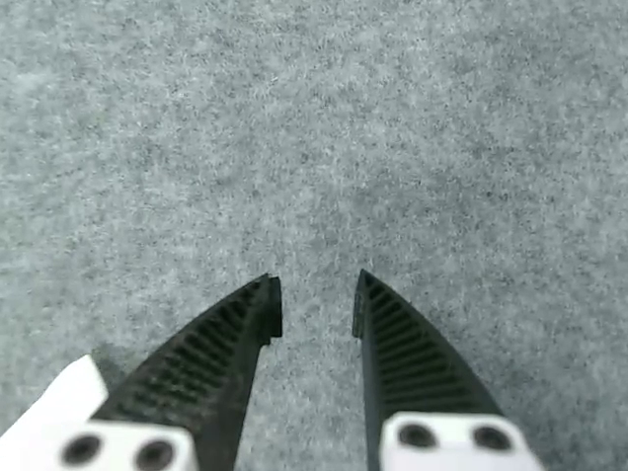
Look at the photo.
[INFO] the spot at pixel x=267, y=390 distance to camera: 16 centimeters
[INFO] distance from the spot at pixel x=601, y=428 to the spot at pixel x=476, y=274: 7 centimeters
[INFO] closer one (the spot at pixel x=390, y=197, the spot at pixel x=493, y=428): the spot at pixel x=493, y=428
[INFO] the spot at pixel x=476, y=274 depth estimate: 17 centimeters
